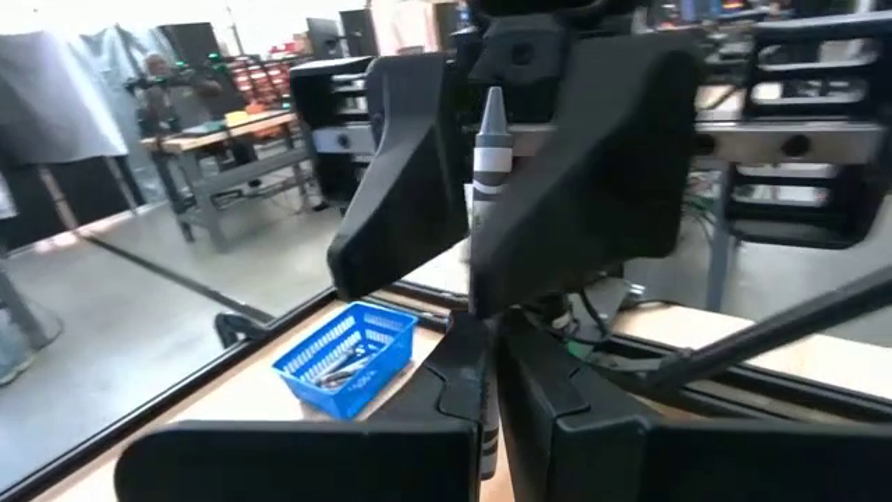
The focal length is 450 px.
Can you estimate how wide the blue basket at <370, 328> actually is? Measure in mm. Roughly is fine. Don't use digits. One hundred fifty-five millimetres
